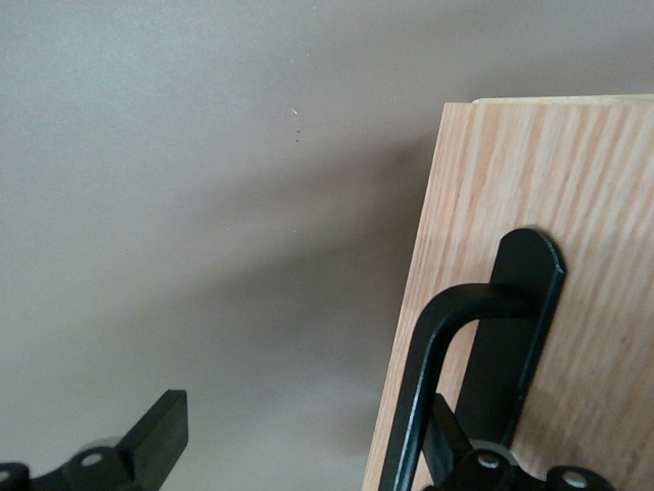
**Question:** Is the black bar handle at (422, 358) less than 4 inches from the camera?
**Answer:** No

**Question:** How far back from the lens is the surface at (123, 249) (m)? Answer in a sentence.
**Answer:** In this image, the depth of the surface at (123, 249) is roughly 0.333 meters.

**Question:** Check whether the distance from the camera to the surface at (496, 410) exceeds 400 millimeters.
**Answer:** No

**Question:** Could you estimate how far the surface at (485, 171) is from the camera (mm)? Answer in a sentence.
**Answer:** From the lens, the surface at (485, 171) is about 167 millimeters away.

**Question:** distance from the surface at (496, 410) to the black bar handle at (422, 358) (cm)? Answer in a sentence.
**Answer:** The distance of the surface at (496, 410) from the black bar handle at (422, 358) is about 4.0 centimeters.

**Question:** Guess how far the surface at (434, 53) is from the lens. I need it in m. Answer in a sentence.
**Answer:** The surface at (434, 53) appears at a camera distance of 0.331 meters.

